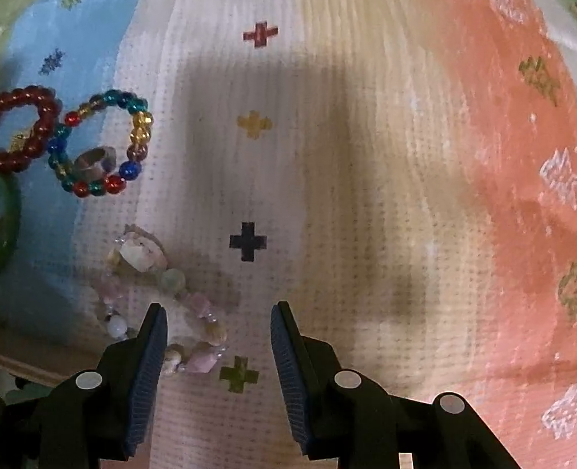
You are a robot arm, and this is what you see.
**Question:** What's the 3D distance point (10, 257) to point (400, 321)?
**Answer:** 199 millimeters

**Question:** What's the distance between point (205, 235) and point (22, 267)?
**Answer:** 105 millimeters

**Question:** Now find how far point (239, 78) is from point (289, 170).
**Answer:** 56 millimeters

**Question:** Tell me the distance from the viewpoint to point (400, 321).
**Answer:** 142 millimeters

